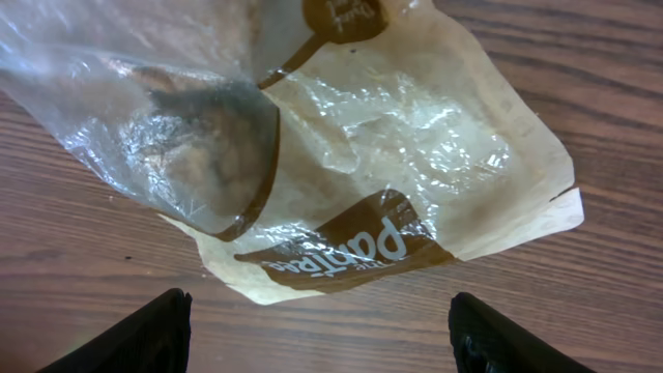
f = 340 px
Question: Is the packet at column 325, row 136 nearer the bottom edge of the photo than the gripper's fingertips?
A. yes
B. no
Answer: B

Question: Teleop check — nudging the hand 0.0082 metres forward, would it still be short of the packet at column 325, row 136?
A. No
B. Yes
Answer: B

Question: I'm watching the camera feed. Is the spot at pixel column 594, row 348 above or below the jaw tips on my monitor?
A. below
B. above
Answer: A

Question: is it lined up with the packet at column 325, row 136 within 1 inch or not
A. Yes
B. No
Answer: B

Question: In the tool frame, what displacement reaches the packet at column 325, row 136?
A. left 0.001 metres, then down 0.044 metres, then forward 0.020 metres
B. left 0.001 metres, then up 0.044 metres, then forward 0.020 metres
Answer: B

